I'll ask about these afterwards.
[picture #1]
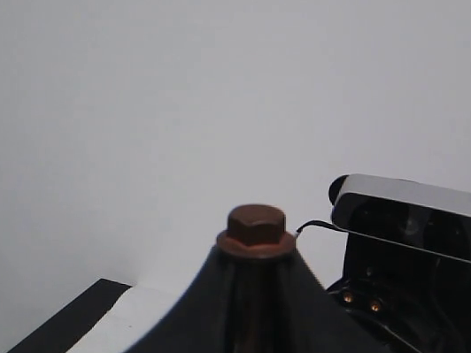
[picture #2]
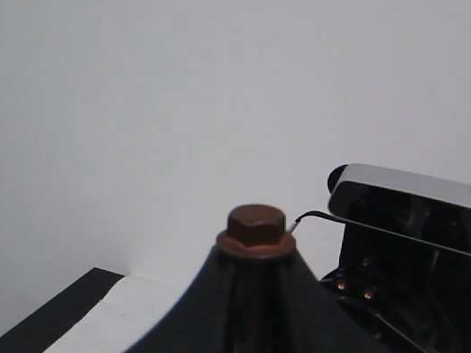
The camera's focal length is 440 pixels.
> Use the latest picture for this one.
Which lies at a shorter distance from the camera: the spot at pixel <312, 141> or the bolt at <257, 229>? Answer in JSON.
{"answer": "bolt at <257, 229>"}
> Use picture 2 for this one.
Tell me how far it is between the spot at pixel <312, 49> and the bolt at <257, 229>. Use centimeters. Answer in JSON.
{"answer_cm": 53.0}
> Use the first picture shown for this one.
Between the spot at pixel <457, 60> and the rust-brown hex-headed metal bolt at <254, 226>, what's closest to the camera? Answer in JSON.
{"answer": "rust-brown hex-headed metal bolt at <254, 226>"}
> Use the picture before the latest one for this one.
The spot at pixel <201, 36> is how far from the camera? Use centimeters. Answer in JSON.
{"answer_cm": 62.5}
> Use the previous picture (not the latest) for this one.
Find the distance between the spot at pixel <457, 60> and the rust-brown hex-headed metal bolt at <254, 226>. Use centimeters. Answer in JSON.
{"answer_cm": 54.1}
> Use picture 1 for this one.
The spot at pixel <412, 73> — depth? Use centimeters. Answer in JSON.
{"answer_cm": 56.3}
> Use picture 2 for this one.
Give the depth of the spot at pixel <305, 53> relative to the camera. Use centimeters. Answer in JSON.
{"answer_cm": 59.0}
